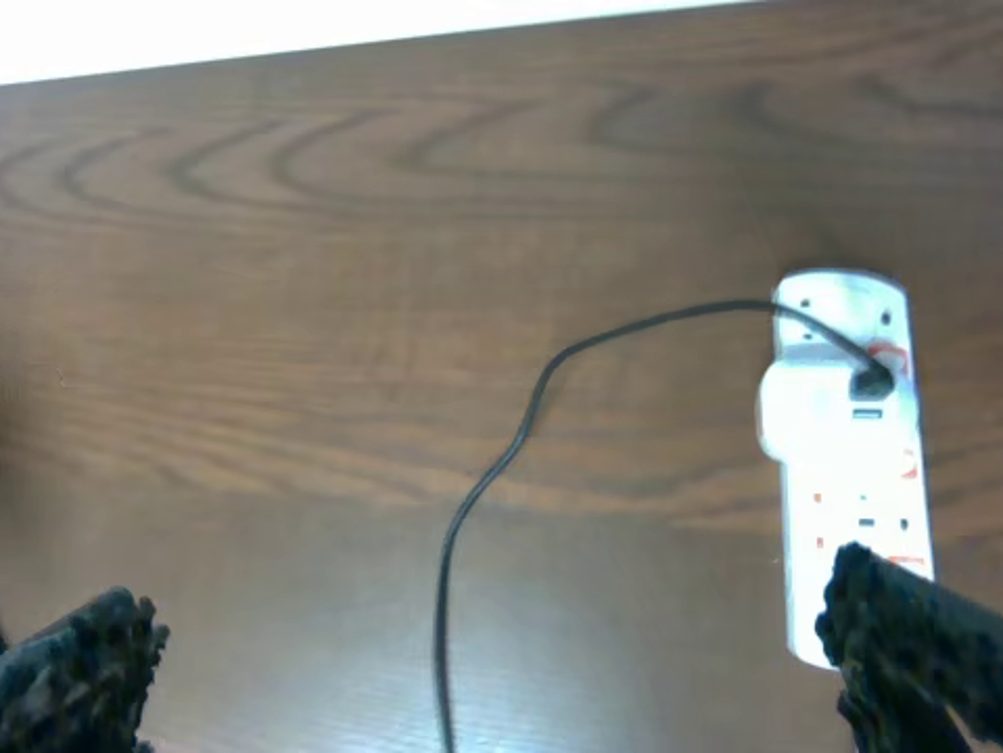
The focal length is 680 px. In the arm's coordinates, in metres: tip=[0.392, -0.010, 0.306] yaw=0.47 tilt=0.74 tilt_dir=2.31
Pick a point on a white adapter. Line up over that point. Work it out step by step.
White adapter: at (838, 438)
Going straight down, the gripper lands at: (590, 583)
Error right in the picture ≈ 0.125 m
Error up in the picture ≈ 0.070 m
Picture right, in the arm's axes = (cos(yaw), sin(yaw)) = (cos(0.47), sin(0.47)) = (0.892, 0.453)
Picture up, in the arm's axes = (-sin(yaw), cos(yaw)) = (-0.453, 0.892)
Move = error right × picture right + error up × picture up = 0.125 × (0.892, 0.453) + 0.070 × (-0.453, 0.892) = (0.080, 0.119) m
Goal = tip + move = (0.392, -0.010) + (0.080, 0.119) = (0.472, 0.109) m
Distance to move = √(0.080² + 0.119²) = 0.143 m
Lined up already (within 0.02 m)? 0.143 ≥ 0.02, so no
